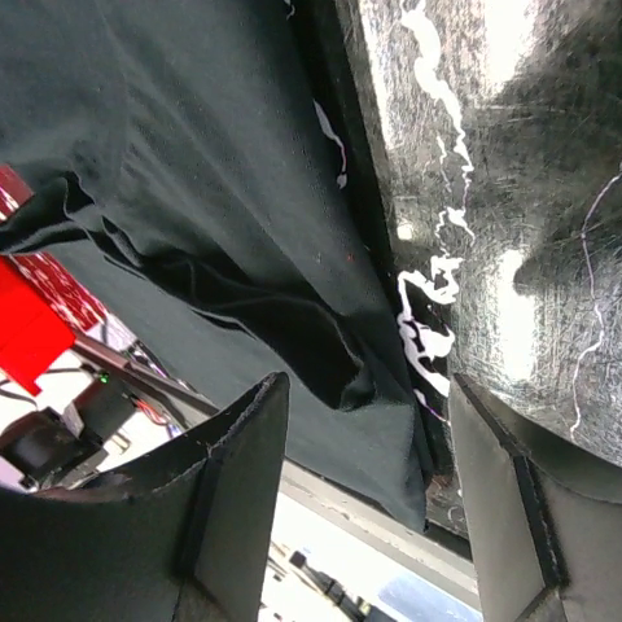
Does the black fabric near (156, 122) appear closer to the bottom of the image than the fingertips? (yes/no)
no
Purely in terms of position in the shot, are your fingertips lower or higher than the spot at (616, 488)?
higher
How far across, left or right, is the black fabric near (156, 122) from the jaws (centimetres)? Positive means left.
6.4
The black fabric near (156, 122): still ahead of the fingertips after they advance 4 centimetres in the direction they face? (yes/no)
yes
